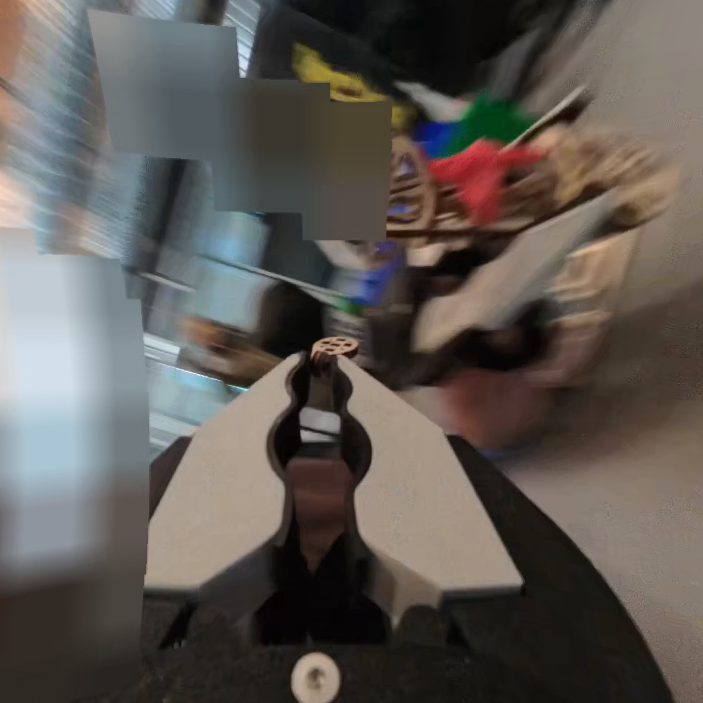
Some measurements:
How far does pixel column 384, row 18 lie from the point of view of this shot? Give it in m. 1.194 meters
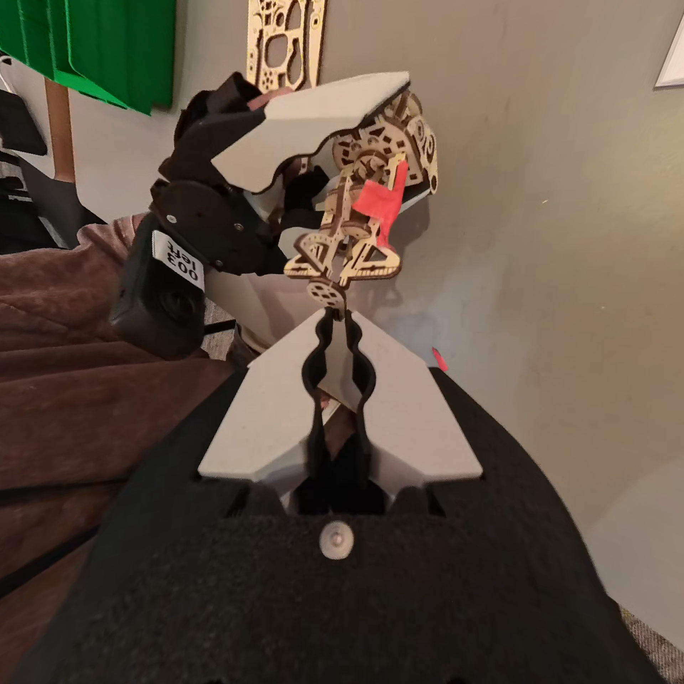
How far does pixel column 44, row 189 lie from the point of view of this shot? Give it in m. 1.027 meters
